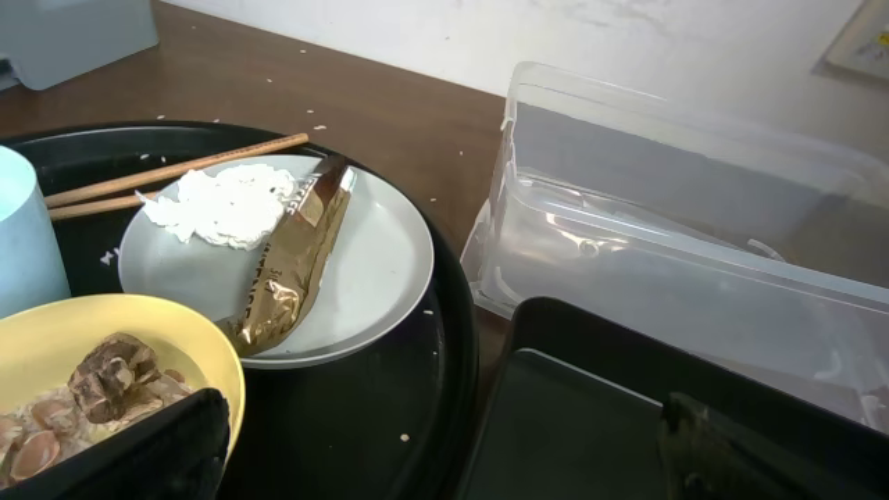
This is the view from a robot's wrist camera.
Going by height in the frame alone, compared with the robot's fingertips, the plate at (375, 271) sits higher.
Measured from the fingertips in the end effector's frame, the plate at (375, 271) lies 4.6 cm to the left, 7.1 cm down and 20.2 cm forward.
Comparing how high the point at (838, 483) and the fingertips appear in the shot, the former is lower.
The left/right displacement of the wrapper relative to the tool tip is 8.6 cm to the left.
